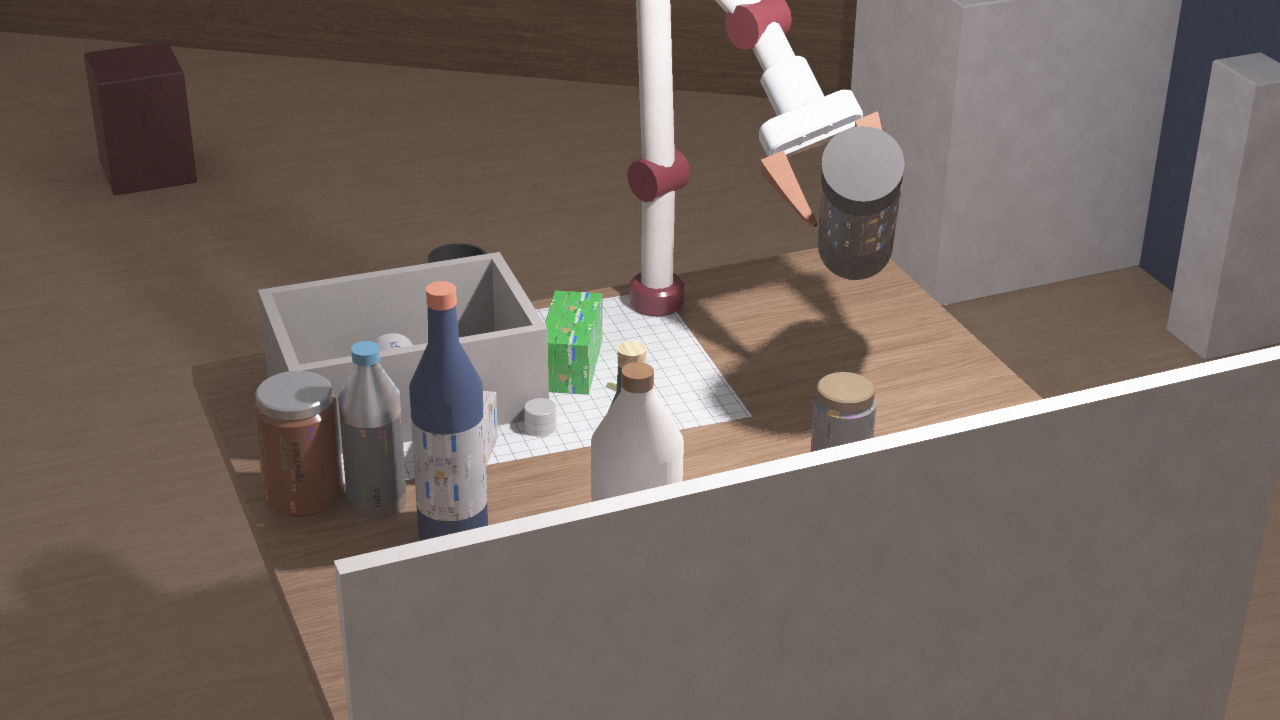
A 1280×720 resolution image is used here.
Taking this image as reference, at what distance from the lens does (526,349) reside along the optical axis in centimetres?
223.9

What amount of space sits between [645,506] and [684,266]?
8.700 ft

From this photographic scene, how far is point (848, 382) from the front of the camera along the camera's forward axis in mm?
2082

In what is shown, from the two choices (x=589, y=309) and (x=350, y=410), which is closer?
(x=350, y=410)

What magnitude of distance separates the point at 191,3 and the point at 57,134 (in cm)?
63.7

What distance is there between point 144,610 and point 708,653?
5.635 feet

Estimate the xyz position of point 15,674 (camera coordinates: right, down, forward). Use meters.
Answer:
(-1.001, 0.504, 3.094)

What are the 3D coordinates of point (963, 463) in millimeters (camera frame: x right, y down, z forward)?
(299, 96, 1783)

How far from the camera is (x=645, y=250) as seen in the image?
8.113 ft

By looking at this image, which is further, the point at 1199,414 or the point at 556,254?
the point at 556,254

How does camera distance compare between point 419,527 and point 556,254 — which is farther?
point 556,254

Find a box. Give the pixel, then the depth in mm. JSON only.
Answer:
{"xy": [573, 340], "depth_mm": 2309}

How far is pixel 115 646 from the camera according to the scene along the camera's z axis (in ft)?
10.352

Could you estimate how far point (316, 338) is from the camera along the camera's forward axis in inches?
92.60

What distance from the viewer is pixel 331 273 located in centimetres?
424.9

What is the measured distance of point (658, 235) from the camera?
2453 millimetres

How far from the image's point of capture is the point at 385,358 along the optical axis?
7.152 ft

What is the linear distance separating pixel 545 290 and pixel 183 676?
1.384 meters
